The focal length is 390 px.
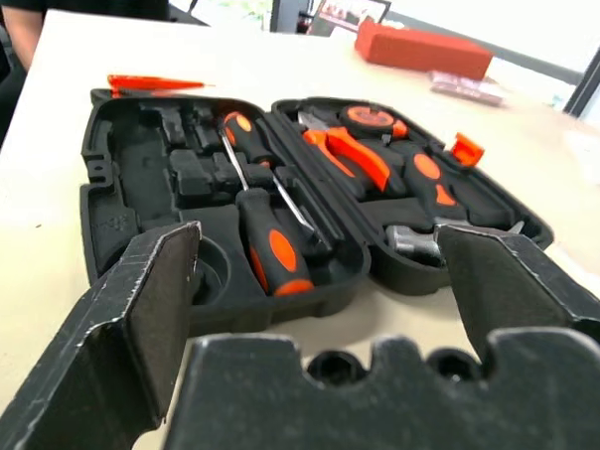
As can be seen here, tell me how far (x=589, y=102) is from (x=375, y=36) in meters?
0.451

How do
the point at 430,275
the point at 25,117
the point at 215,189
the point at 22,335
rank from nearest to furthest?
the point at 22,335 < the point at 430,275 < the point at 215,189 < the point at 25,117

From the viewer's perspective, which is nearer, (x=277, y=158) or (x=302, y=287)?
(x=302, y=287)

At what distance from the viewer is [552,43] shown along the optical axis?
0.799 m

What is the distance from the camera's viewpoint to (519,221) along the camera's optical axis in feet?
0.908

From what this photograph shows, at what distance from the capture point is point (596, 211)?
384 millimetres

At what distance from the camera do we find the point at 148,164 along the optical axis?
0.950 ft

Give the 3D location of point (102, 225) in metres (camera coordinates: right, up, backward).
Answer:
(-0.102, 0.000, -0.202)

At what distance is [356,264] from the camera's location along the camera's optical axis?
21.4 centimetres

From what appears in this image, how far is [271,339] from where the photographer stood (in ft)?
0.171

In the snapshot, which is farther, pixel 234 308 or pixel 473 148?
pixel 473 148

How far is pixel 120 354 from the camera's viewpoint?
61 millimetres

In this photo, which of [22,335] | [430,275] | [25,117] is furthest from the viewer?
[25,117]

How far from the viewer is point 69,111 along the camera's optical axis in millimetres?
349

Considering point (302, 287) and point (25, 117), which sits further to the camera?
point (25, 117)

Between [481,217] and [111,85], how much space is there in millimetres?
365

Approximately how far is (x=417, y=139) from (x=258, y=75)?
0.913 feet

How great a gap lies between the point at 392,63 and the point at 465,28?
0.371 meters

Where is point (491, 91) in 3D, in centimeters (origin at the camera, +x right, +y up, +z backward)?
(31.3, 21.8, -64.4)

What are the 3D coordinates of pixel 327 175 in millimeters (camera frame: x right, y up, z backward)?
(19, 35, -277)

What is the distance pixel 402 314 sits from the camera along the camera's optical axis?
8.70 inches

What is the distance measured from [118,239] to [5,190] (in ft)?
0.367

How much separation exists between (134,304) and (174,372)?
0.022 meters
